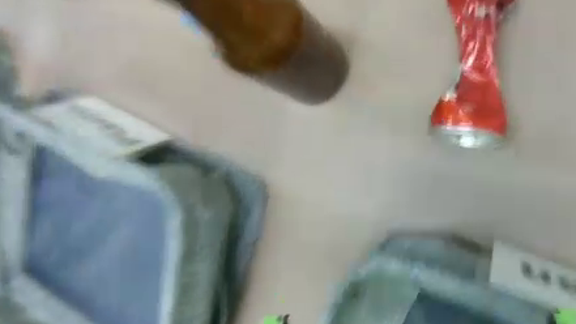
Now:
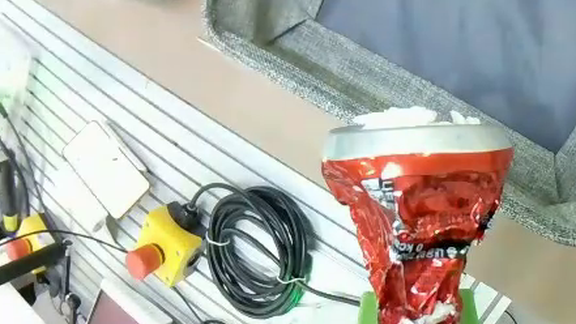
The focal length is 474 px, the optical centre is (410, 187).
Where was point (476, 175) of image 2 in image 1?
moved
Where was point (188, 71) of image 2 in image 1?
out of view
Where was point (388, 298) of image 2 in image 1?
moved
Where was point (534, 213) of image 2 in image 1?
out of view
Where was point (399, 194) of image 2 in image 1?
out of view
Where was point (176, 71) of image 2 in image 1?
out of view
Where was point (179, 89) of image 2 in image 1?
out of view
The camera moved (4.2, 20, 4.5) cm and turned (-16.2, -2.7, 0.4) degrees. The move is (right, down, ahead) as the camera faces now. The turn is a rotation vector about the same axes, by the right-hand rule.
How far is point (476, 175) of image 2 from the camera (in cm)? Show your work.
Same point in image 1: it moved, so can't triangulate
Depth: about 11.0 cm
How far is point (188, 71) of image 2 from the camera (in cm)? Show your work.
Same point in image 1: out of view, so can't triangulate
Depth: about 36.4 cm
